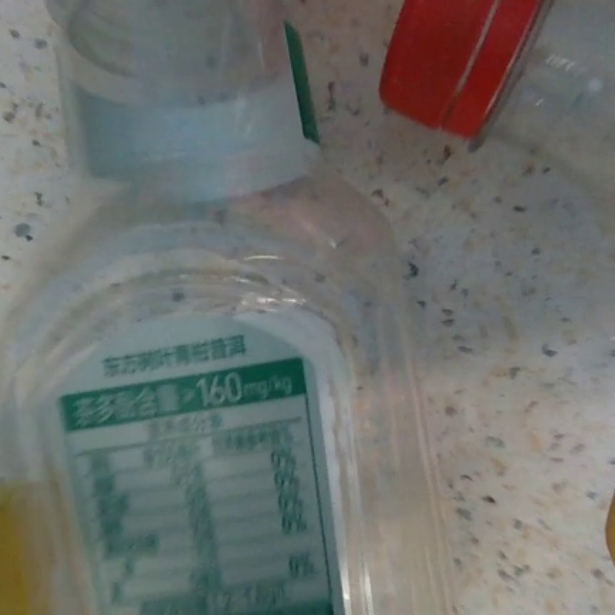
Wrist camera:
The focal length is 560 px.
Operator: In the wrist cam, what up/down offset separates the end effector's pointing axis from the bottle at [208, 391], in cm?
Robot: up: 3.5cm
Operator: How far should the hand move laterally to line up with the bottle at [208, 391], in cm?
Robot: left: 1.4cm
